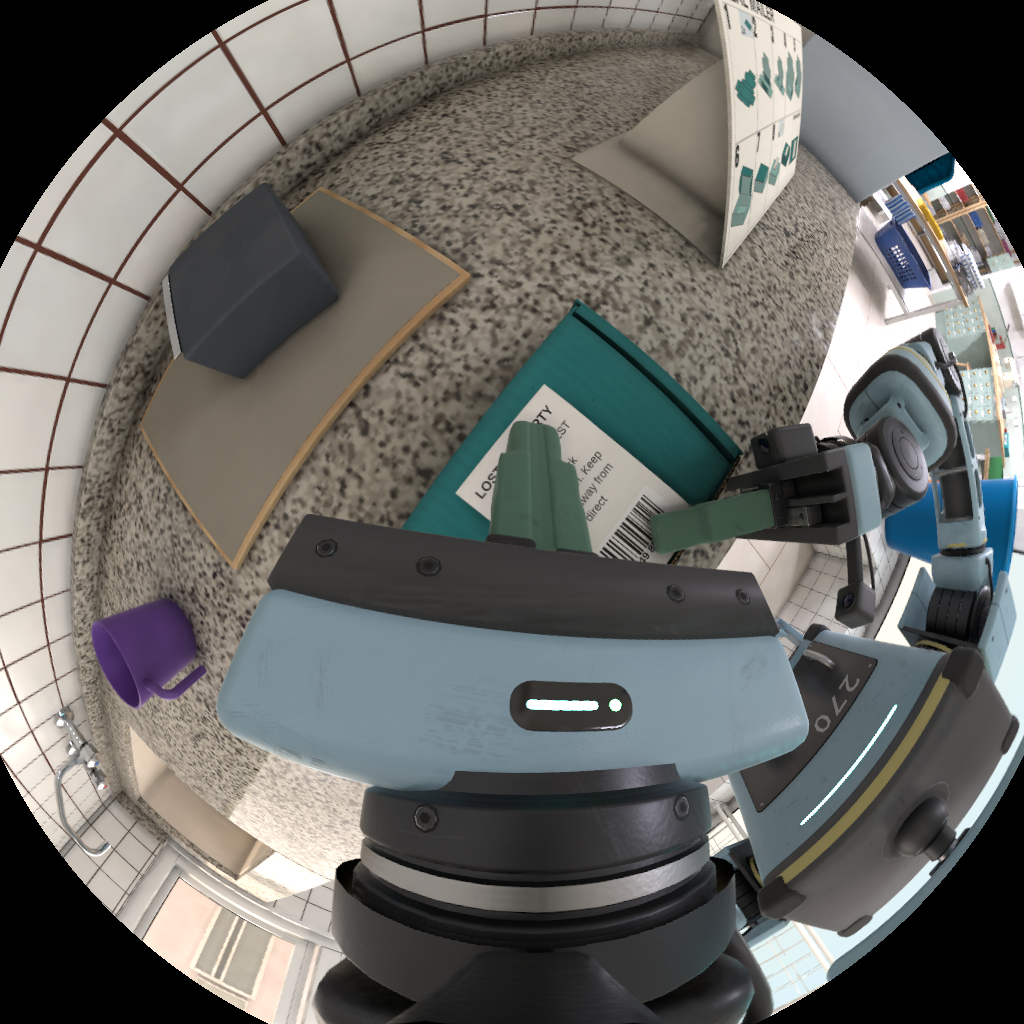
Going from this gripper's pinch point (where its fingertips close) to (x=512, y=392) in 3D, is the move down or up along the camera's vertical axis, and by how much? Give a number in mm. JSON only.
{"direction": "up", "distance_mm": 33}

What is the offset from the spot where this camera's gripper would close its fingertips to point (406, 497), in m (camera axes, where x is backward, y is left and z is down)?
(-0.095, 0.087, 0.020)

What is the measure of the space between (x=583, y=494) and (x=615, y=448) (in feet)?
0.10

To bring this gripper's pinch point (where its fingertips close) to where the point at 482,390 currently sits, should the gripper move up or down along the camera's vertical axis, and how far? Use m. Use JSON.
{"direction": "up", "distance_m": 0.058}

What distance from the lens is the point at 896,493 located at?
12.6 centimetres

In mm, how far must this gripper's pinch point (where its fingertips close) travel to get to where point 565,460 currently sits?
36

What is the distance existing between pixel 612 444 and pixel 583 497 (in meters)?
0.03

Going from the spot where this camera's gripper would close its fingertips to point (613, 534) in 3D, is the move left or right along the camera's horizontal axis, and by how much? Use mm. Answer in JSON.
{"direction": "right", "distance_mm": 46}

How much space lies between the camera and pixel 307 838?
0.936 ft

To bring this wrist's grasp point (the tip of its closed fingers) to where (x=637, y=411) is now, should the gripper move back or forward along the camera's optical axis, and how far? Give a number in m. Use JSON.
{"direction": "forward", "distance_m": 0.034}

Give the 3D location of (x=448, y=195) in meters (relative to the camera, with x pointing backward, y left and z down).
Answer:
(-0.215, 0.058, -0.291)

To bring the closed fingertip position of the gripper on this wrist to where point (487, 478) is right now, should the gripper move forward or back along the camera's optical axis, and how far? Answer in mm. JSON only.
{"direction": "forward", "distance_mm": 30}

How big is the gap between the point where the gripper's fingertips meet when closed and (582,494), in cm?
4.7

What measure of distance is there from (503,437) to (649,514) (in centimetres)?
8.9

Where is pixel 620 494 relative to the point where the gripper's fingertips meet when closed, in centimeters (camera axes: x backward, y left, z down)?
(-2.8, -5.0, 2.2)

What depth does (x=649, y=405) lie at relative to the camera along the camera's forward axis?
0.602 feet

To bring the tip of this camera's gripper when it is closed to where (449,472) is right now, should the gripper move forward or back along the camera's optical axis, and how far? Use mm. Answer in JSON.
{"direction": "forward", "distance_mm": 29}

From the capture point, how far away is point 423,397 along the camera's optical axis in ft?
0.78

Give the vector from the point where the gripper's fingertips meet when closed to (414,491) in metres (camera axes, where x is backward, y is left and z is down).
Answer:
(-0.095, 0.080, 0.016)

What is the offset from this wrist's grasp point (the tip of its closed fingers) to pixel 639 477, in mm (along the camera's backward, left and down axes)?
(-28, -61, 12)
